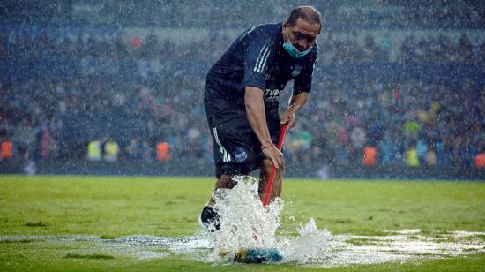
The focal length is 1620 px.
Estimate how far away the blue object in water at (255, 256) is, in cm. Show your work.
Edges: (234, 256), (282, 256)
Physical span ≈ 31.8 cm
Span in pixels = 282 - 234 = 48 px
Depth = focal length · physical span / span in pixels = 1620 · 31.8 / 48 = 1073.2 cm
